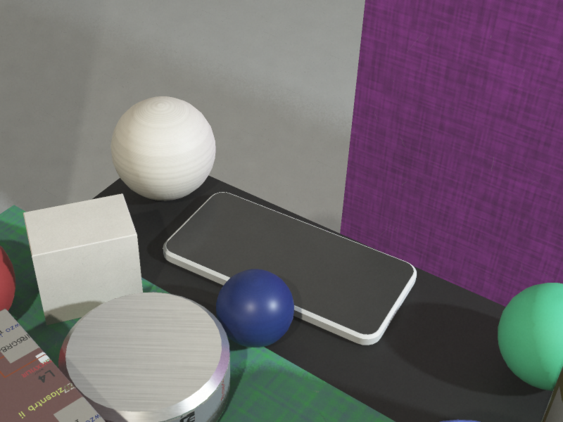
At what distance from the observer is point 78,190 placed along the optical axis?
1.90 meters

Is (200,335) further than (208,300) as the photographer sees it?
No

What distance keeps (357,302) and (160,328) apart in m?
0.12

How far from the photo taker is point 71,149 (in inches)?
79.22

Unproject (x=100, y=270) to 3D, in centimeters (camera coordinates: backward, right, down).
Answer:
(-46.6, -9.9, 3.3)

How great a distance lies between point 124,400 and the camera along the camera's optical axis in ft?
1.31

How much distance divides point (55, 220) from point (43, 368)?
103mm

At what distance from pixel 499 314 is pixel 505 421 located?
0.252 feet

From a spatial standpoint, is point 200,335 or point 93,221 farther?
point 93,221

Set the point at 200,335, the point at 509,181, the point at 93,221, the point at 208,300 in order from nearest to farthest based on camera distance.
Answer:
1. the point at 200,335
2. the point at 93,221
3. the point at 208,300
4. the point at 509,181

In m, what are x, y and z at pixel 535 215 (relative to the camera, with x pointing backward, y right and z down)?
(-0.880, 0.264, 0.005)

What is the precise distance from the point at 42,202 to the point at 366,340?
150.5cm

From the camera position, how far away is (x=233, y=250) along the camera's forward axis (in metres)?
0.52

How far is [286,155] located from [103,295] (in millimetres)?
1562

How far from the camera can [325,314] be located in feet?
1.58

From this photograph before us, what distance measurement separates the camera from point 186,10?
2565 millimetres

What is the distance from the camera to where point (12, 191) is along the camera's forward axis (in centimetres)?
188.6

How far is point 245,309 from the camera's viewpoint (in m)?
0.44

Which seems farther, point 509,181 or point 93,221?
point 509,181

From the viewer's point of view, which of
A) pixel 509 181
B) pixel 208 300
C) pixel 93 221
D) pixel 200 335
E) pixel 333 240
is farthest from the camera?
pixel 509 181

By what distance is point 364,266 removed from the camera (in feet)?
1.69

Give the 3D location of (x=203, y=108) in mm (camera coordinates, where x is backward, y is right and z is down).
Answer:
(-2164, -200, -261)

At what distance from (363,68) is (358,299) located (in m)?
0.46
